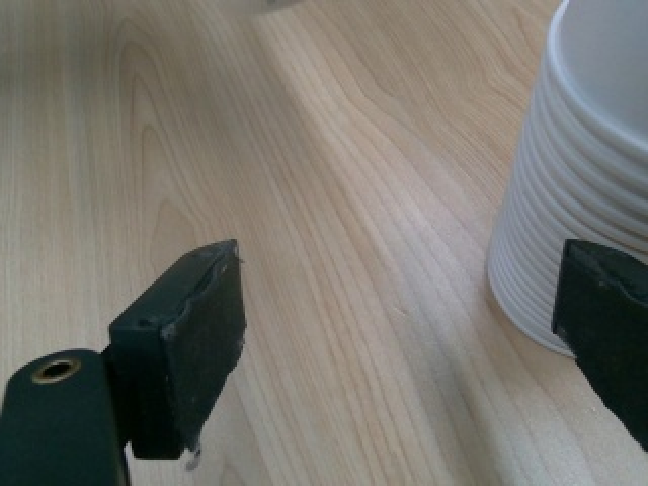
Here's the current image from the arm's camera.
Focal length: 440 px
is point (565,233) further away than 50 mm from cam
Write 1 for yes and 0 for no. 1
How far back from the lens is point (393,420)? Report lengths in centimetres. Roughly 15.3 cm.
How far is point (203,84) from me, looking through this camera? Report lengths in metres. The camera is 0.267 m from point (203,84).
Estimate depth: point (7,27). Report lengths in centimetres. I'd say 34.0 cm.
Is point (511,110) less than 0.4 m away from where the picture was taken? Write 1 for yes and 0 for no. 1
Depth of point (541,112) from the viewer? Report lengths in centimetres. Maybe 9.7 cm.
